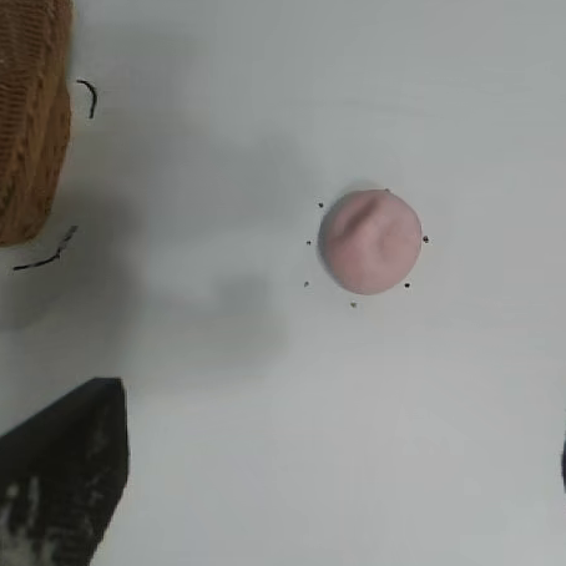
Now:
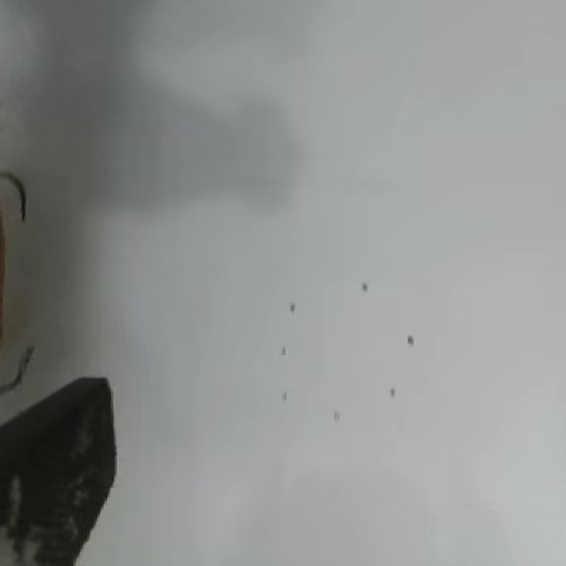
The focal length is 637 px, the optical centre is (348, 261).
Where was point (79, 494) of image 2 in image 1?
on the gripper
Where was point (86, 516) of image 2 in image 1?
on the gripper
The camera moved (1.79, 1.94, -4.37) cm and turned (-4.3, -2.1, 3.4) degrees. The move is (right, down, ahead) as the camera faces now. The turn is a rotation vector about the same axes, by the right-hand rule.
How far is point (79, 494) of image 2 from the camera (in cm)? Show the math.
Same point in image 1: it moves with the camera, so can't triangulate
Estimated depth ~ 10.6 cm
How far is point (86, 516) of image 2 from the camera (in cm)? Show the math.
Same point in image 1: it moves with the camera, so can't triangulate
Estimated depth ~ 11.1 cm
